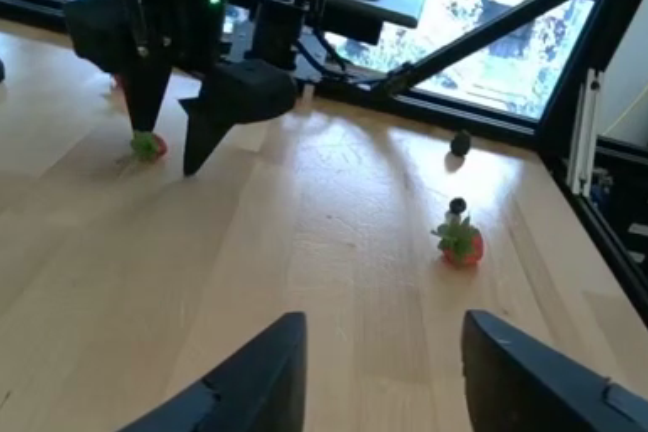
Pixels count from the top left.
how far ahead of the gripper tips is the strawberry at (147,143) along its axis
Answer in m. Roughly 0.360 meters ahead of the tips.
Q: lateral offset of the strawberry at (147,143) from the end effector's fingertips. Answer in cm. Close to 16.0 centimeters left.
